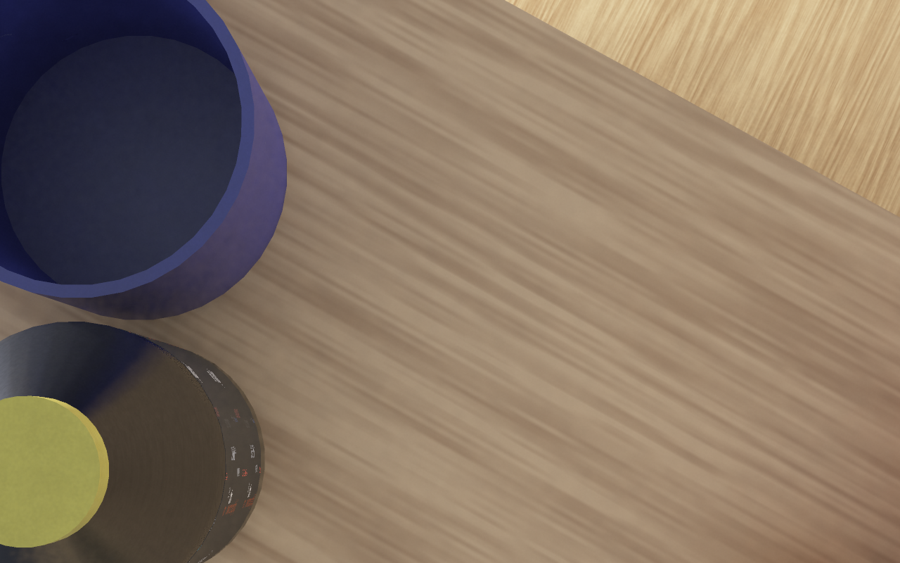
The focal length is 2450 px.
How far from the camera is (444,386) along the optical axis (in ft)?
2.246

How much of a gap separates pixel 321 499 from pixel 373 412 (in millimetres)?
28

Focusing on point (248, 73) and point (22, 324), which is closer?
point (248, 73)

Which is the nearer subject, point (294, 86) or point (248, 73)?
point (248, 73)

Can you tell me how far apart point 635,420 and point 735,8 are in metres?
0.553

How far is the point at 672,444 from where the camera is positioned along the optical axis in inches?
26.91

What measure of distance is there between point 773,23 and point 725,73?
0.034 metres

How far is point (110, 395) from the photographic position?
1.705 ft

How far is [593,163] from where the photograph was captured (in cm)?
68.8

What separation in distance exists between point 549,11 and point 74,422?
74.5 centimetres

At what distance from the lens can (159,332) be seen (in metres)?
0.686

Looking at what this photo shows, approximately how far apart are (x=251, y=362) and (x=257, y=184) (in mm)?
94

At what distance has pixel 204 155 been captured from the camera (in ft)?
2.246

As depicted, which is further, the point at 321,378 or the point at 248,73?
the point at 321,378

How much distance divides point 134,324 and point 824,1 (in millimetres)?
603

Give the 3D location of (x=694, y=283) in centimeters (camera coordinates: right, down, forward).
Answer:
(6.9, 0.0, 68.6)

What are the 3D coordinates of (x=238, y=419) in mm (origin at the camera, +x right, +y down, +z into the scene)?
(-54, 35, 618)

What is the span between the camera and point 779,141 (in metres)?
1.198

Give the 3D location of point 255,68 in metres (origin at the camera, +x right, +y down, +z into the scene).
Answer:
(-0.055, -0.060, 0.690)

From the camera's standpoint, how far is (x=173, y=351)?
58.2 cm

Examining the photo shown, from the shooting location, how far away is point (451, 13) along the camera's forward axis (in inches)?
27.21
